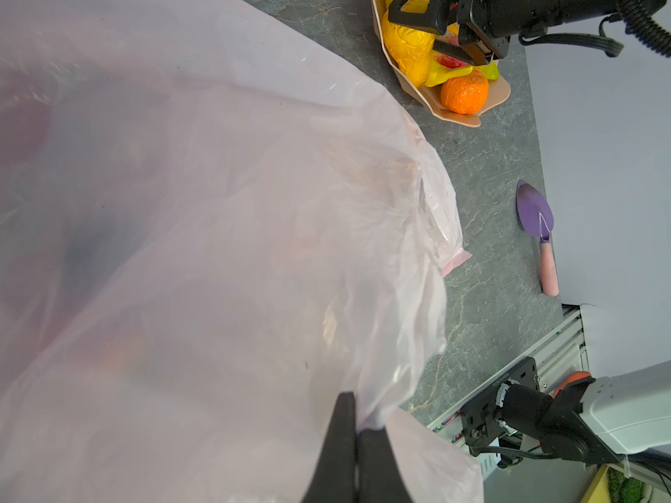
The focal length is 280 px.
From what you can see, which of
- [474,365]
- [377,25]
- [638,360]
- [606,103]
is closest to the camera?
[377,25]

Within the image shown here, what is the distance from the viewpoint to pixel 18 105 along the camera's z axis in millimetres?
191

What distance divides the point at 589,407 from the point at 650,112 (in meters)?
0.471

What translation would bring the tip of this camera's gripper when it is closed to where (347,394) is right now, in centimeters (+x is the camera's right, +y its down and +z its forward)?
(0.0, -0.7, -0.6)

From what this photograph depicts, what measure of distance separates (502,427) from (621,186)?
0.462 metres

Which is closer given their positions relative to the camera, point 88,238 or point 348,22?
point 88,238

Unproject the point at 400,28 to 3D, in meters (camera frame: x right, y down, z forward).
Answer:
(0.069, -0.221, 0.293)

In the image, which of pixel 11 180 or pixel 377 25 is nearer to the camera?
pixel 11 180

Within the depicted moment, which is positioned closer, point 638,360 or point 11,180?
point 11,180

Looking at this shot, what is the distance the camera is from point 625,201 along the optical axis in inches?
19.64

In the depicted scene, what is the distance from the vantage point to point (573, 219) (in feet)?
1.864

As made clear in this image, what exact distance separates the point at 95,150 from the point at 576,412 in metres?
0.542

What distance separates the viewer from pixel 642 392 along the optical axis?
277mm

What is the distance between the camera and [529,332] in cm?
51.3

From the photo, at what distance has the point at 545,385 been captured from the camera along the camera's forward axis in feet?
1.719

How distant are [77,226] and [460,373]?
46.4cm

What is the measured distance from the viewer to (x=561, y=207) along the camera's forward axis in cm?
57.8

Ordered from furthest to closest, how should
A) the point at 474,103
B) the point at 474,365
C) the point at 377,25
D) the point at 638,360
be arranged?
the point at 638,360 → the point at 474,365 → the point at 474,103 → the point at 377,25

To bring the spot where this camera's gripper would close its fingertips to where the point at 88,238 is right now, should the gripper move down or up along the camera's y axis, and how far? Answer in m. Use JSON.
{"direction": "up", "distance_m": 0.058}

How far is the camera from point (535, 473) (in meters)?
0.500

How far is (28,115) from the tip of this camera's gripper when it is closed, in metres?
0.265

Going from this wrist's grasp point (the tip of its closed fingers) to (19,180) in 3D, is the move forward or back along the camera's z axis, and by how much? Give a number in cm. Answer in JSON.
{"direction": "forward", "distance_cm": 10.1}

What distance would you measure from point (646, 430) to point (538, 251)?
326mm

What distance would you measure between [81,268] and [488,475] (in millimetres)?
573

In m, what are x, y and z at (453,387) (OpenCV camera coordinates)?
(0.174, 0.185, 0.407)

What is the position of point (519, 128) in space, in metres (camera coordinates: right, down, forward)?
(0.363, -0.227, 0.539)

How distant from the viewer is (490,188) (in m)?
0.482
